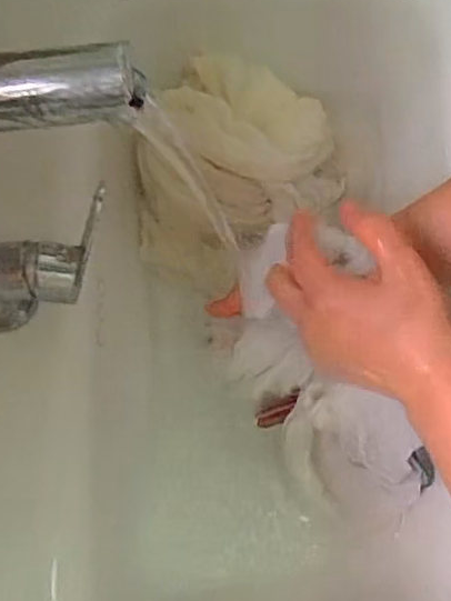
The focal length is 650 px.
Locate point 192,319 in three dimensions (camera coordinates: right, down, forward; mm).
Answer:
(-27, 19, 594)

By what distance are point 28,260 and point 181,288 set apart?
0.19m

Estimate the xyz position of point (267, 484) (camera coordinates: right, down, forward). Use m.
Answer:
(0.038, 0.164, 0.562)

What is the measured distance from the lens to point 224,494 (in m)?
0.56

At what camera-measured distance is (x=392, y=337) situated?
35.3cm

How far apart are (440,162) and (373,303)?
0.32 metres

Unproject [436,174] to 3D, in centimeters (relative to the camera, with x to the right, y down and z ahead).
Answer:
(20.9, -12.2, 62.5)

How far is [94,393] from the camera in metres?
0.57

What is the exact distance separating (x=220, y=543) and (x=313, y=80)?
418mm

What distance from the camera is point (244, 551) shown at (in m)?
0.52

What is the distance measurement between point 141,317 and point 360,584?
0.30m

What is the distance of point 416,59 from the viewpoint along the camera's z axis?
1.894 ft

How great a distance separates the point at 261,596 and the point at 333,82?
45.1 cm

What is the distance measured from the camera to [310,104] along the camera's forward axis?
1.900ft

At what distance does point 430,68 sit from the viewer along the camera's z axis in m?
0.58

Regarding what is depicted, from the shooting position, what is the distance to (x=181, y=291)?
0.59 metres

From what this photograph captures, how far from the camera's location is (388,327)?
35.4 centimetres

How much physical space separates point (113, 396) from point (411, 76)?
1.291 ft
